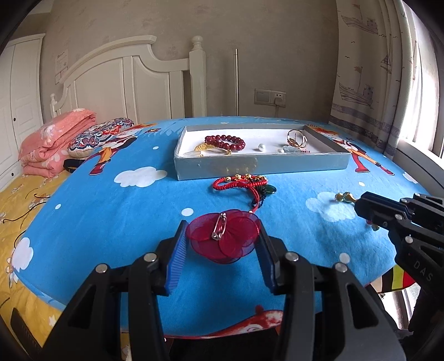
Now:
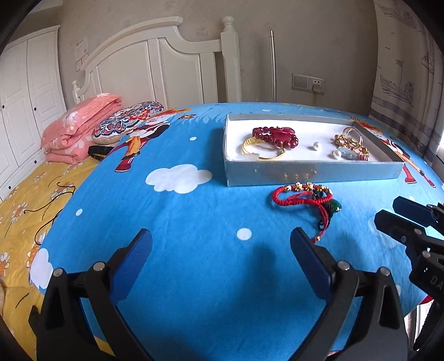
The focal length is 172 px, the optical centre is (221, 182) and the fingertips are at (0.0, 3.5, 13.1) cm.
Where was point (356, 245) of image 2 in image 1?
[292, 219]
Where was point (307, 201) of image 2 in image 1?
[240, 184]
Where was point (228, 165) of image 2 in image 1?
[177, 161]
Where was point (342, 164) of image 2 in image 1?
[277, 156]
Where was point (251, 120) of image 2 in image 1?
[206, 130]
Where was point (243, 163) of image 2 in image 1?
[188, 159]
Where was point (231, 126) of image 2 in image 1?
[187, 135]
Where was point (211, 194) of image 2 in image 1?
[165, 186]
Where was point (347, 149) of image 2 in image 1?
[292, 147]
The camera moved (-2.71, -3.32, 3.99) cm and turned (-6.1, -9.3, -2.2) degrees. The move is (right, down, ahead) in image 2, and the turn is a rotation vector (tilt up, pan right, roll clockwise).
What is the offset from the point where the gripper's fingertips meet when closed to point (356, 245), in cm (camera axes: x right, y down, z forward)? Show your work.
In image 1: (292, 219)
Lens distortion: too large to triangulate
Depth ≈ 11.2 cm
Right of the camera ≈ 12.3 cm
Down from the camera ≈ 5.7 cm
Offset = (right, down, depth) - fingertips = (12.3, 5.7, 11.2) - (0.0, 3.5, 13.1) = (12.3, 2.2, -1.9) cm
Would the fingertips close on that exact spot? no
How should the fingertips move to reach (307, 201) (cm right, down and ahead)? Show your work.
In image 1: (240, 184)
Lens distortion: too large to triangulate
Depth ≈ 14.4 cm
Right of the camera ≈ 8.0 cm
Down from the camera ≈ 1.7 cm
Offset = (right, down, depth) - fingertips = (8.0, 1.7, 14.4) - (0.0, 3.5, 13.1) = (8.0, -1.8, 1.3) cm
Would the fingertips close on that exact spot? no
